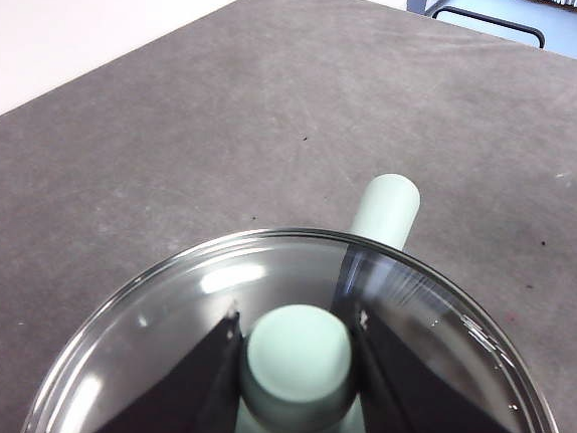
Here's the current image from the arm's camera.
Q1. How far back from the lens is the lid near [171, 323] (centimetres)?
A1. It's 17.6cm away.

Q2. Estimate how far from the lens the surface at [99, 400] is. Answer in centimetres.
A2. I'd say 15.5cm.

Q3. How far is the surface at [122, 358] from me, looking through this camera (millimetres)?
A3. About 164mm from the camera.

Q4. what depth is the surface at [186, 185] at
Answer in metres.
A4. The camera is 0.429m from the surface at [186, 185].

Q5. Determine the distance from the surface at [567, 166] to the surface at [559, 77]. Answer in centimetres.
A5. They're about 18.9cm apart.

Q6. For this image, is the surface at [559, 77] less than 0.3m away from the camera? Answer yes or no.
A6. no

